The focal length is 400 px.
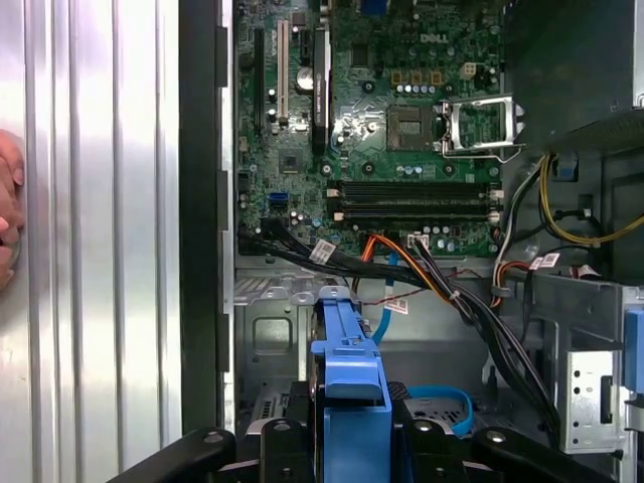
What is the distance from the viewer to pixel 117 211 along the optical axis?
0.38 m

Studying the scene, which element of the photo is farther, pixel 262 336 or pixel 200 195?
pixel 262 336

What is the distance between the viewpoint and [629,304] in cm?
23.6

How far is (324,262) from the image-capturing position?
306 millimetres

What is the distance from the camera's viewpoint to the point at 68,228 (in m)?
0.38

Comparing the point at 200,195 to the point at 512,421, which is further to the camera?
the point at 512,421

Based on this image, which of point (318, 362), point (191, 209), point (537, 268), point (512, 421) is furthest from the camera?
point (512, 421)

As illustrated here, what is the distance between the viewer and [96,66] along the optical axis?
0.38 metres

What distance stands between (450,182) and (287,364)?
0.762 ft

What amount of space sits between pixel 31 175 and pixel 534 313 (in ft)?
1.55

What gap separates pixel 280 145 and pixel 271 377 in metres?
0.22

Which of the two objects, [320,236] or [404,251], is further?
[320,236]

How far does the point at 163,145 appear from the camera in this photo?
383mm

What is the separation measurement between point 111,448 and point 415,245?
13.81 inches

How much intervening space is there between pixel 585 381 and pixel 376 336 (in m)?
0.14

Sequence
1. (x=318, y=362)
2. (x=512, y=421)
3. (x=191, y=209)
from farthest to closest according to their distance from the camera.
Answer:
1. (x=512, y=421)
2. (x=191, y=209)
3. (x=318, y=362)

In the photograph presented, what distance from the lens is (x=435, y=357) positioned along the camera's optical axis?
0.40m

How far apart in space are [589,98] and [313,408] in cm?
27.9

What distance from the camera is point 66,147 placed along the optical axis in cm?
37.9

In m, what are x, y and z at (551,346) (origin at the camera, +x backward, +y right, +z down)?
(-0.300, 0.176, 0.076)

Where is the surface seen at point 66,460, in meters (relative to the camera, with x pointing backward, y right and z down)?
(-0.384, -0.247, 0.207)

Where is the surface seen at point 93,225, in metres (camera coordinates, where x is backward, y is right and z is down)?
(-0.381, -0.219, -0.021)

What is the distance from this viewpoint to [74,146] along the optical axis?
37.9 cm
